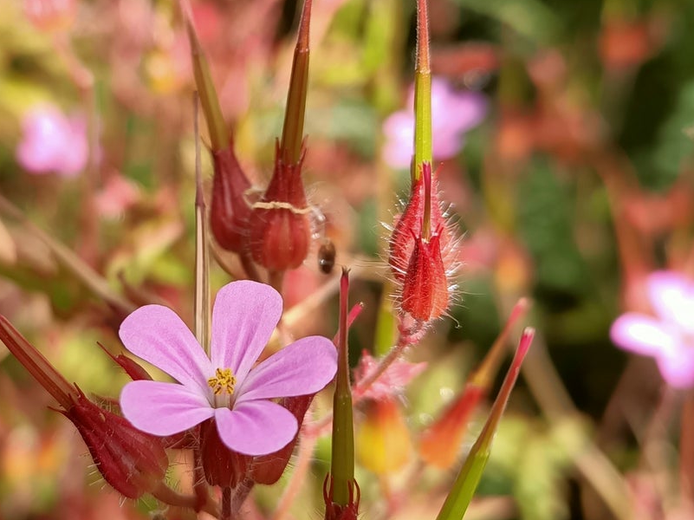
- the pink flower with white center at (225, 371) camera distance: 5 inches
